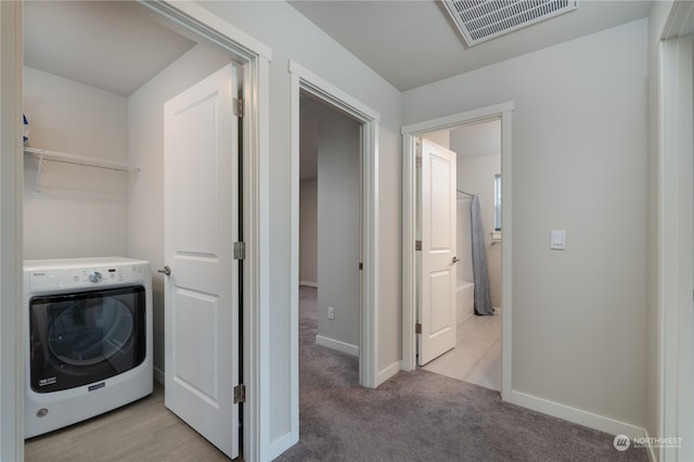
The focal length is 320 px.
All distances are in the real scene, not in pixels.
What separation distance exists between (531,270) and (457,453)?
1214 millimetres

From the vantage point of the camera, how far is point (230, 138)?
159 cm

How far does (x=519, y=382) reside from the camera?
2.17 m

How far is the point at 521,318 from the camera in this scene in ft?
7.10

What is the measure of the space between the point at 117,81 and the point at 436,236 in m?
2.98

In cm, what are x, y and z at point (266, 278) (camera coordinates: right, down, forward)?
(-40, 24, 158)

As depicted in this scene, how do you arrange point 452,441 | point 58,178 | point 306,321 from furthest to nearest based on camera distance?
point 306,321 → point 58,178 → point 452,441

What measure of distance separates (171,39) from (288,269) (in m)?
1.66

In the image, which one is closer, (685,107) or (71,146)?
(685,107)

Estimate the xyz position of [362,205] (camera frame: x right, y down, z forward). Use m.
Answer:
(0.12, -0.19, 2.42)

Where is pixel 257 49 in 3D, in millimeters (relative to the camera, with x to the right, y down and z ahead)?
(-434, -881, 1538)

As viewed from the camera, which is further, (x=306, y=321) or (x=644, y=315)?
(x=306, y=321)

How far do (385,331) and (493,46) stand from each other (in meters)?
2.16

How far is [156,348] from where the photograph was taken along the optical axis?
2.48 metres

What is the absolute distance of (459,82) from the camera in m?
2.45

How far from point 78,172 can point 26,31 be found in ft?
3.29

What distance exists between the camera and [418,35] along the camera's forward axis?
1.96 meters

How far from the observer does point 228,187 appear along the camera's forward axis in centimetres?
160

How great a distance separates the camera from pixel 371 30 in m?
1.92

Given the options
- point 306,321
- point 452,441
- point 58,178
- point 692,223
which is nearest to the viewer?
point 692,223

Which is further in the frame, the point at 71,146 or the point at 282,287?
the point at 71,146

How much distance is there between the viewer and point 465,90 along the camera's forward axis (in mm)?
2416

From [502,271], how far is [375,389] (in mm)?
1264
